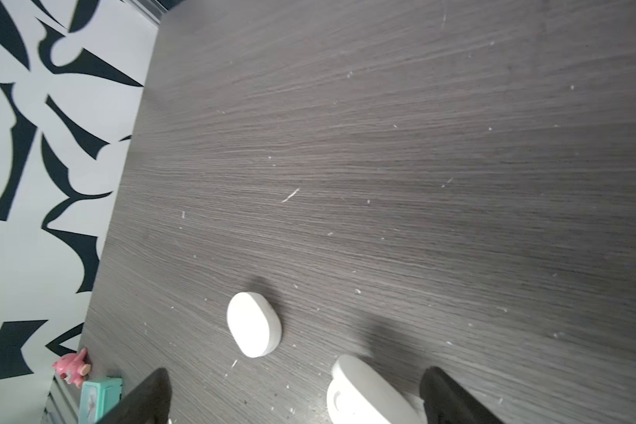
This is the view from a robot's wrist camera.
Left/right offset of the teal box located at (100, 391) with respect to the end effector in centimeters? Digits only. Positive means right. -27.4
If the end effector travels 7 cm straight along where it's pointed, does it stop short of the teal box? Yes
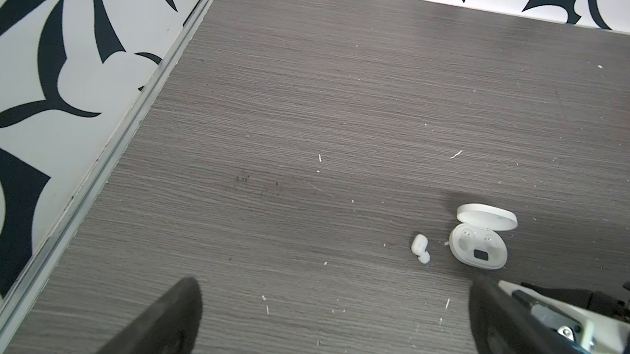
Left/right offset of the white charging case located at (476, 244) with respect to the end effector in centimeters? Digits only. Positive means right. +16.2
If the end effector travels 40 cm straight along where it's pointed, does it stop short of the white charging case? No
